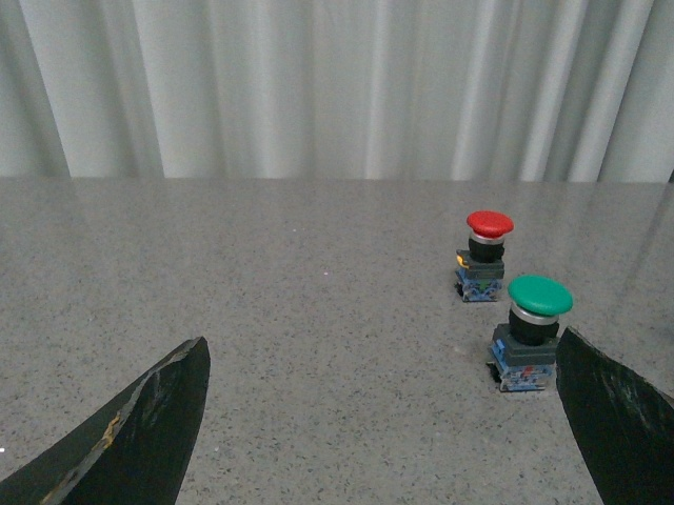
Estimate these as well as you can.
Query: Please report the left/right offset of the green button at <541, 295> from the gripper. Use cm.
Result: Right 11.7cm.
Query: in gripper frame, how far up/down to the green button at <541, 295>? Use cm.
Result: Down 8.2cm.
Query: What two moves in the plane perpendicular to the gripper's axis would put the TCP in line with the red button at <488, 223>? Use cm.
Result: Right 11.6cm, then down 8.2cm.
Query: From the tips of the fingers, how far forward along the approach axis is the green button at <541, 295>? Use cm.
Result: 13.4cm.
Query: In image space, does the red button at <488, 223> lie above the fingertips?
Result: Yes.
